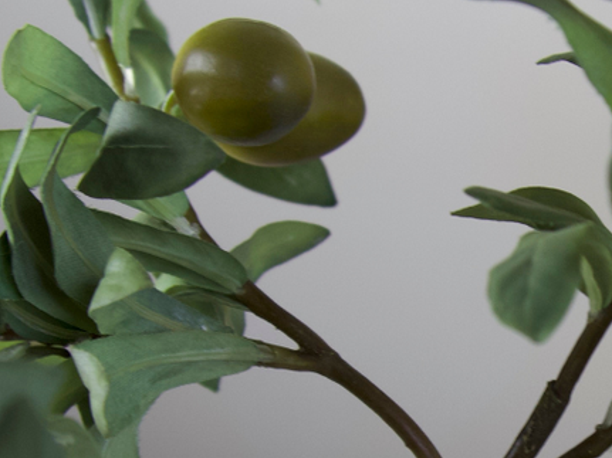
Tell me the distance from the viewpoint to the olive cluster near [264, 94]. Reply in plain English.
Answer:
The olive cluster near [264, 94] appears at a camera distance of 28.3 centimetres.
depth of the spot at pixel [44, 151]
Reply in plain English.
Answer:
The spot at pixel [44, 151] appears at a camera distance of 29.1 centimetres.
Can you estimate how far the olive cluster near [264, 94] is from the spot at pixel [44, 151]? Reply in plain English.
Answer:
The distance of the spot at pixel [44, 151] from the olive cluster near [264, 94] is about 3.4 centimetres.
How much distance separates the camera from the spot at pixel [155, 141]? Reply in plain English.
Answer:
The z-distance from the camera to the spot at pixel [155, 141] is 27.2 centimetres.
